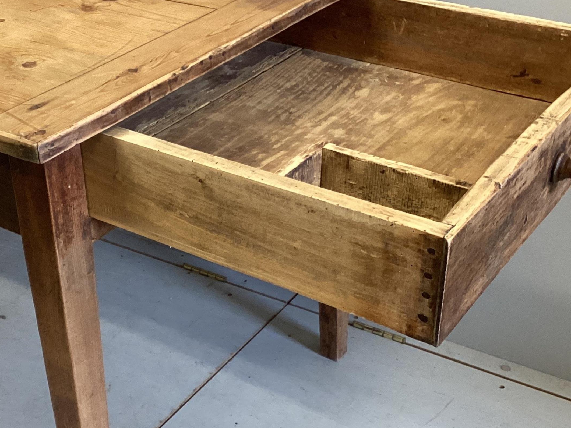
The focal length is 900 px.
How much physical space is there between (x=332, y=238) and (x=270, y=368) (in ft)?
3.08

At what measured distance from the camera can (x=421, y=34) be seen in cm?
134

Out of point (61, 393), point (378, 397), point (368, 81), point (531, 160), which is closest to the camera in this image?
point (531, 160)

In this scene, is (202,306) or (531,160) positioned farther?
(202,306)

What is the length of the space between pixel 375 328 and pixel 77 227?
3.24 ft

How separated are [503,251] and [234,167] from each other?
287 mm

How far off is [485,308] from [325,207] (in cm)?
99

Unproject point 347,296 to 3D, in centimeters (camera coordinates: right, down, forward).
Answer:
(6, 8, 88)

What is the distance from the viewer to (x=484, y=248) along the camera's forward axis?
884 mm

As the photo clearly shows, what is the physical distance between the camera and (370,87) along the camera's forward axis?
134cm

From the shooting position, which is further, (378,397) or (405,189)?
(378,397)

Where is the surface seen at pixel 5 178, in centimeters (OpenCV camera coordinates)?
(-31, -4, 99)

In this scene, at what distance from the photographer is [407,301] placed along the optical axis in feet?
2.76

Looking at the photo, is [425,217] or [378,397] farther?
[378,397]

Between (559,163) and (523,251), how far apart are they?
67 centimetres

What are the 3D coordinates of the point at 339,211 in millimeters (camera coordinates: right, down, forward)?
(49, -2, 837)

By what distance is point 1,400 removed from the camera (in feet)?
5.43

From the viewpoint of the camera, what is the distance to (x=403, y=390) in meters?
1.70

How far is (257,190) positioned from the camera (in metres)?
0.88

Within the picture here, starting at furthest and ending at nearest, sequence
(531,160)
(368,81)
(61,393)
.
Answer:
1. (368,81)
2. (61,393)
3. (531,160)

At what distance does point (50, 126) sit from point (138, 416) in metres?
0.88

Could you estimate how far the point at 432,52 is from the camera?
53.0 inches

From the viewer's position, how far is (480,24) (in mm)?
1279
